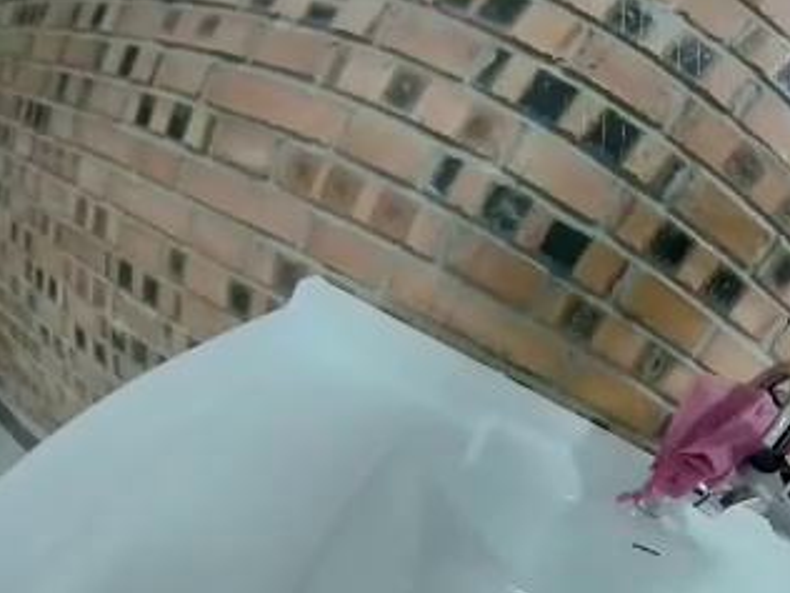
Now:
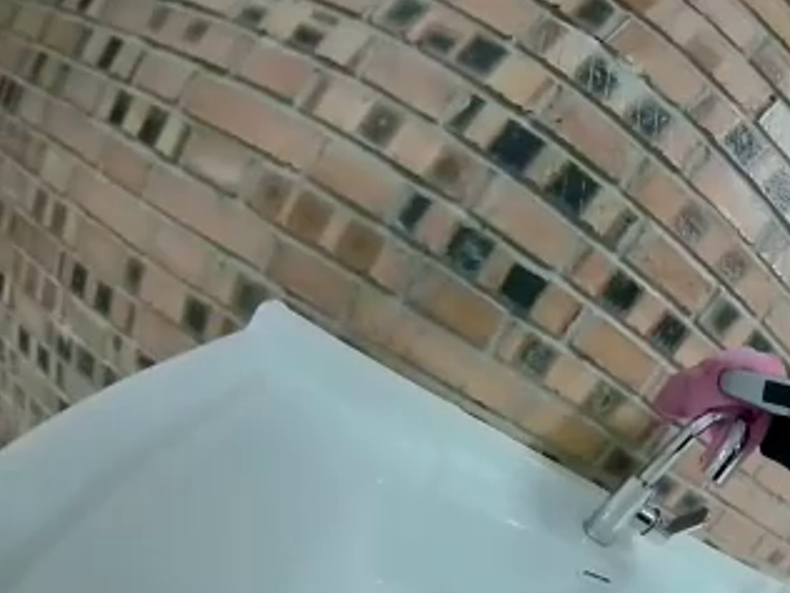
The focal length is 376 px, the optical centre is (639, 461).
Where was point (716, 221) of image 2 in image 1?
[772, 164]
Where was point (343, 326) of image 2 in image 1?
[384, 296]
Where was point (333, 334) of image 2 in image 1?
[374, 305]
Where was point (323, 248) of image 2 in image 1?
[358, 220]
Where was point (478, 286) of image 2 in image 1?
[517, 246]
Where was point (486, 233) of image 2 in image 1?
[522, 191]
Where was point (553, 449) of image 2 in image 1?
[602, 415]
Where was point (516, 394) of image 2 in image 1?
[562, 358]
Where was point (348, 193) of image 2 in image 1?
[378, 163]
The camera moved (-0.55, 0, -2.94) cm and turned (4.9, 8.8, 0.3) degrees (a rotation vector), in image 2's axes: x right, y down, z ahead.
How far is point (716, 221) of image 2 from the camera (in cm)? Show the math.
Same point in image 1: (772, 164)
Lens distortion: too large to triangulate
Estimated depth ≈ 41.2 cm
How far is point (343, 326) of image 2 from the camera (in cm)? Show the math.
Same point in image 1: (384, 296)
Lens distortion: too large to triangulate
Estimated depth ≈ 36.7 cm
